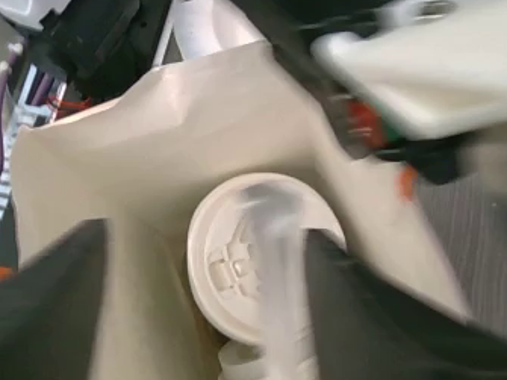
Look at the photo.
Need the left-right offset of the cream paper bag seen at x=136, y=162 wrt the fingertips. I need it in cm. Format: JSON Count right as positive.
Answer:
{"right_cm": -3.4}
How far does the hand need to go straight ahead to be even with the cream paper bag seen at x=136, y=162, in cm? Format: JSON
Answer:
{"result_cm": 10.1}
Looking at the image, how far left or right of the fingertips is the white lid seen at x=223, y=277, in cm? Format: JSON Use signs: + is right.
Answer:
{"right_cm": 0.7}
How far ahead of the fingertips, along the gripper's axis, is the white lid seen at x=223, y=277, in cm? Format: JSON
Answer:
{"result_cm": 6.8}
